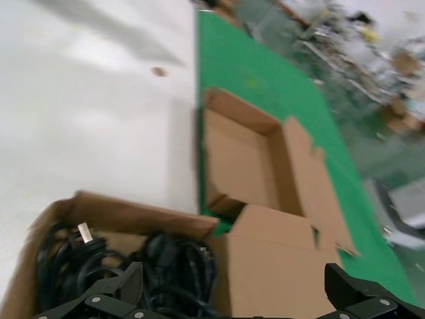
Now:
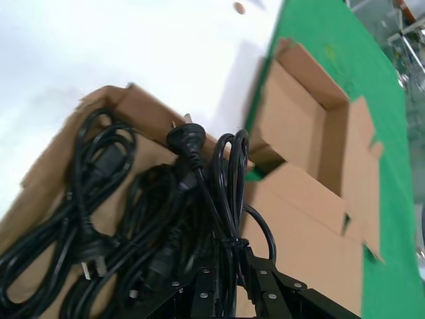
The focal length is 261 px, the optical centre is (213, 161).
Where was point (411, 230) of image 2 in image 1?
[370, 213]
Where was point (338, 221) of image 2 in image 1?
[309, 238]
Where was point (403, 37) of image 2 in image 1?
[303, 41]
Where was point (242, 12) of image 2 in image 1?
[163, 74]
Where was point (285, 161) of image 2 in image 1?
[245, 204]
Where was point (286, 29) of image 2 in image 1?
[207, 76]
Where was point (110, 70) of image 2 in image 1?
[51, 177]
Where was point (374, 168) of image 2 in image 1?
[322, 171]
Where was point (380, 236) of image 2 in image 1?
[348, 230]
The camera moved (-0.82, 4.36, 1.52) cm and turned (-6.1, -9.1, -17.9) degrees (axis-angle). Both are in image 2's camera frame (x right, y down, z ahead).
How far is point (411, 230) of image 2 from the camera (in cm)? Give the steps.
Same point in image 1: (370, 213)
Lens distortion: small
Without the rotation = (370, 213) rotated by (6.1, 9.1, 17.9) degrees = (404, 245)
Disparity in y = 245 − 230 = 15 px
Pixels from centre = 245 − 161 = 84 px
Depth = (focal length × move down − pixels from centre × move ahead) / disparity = (261 × 4.36 − 84 × 1.52) / 15 = (1137.96 − 127.68) / 15 = 1010.28 / 15 = 67.4 cm
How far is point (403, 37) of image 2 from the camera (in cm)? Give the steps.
Same point in image 1: (303, 41)
Lens distortion: small
Without the rotation = (303, 41) rotated by (6.1, 9.1, 17.9) degrees = (402, 40)
Disparity in y = 40 − 37 = 3 px, too small to triangulate
Depth by eye ≈ 382.4 cm
